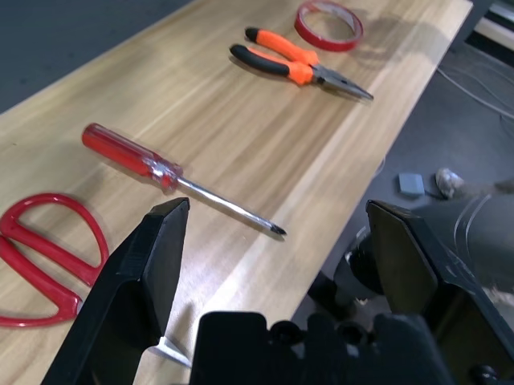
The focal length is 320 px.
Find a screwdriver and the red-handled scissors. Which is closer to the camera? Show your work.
Screwdriver: pixel (99, 138), depth ≈ 25.1 cm
Red-handled scissors: pixel (68, 301), depth ≈ 20.4 cm
Depths: 20.4 < 25.1
Closer to the camera: red-handled scissors
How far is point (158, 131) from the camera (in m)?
0.284
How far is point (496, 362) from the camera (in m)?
0.064
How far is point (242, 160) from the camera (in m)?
0.281
